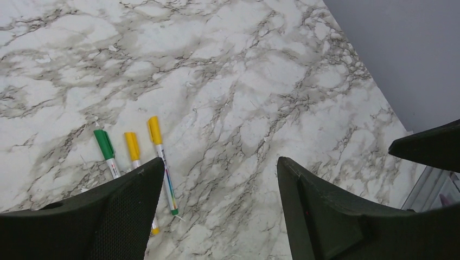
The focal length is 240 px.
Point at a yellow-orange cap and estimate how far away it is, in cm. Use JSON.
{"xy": [129, 135], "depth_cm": 31.8}
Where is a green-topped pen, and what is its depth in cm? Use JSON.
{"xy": [101, 135], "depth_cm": 30.4}
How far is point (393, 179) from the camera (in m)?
0.531
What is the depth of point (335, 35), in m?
0.573
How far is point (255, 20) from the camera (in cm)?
47.7
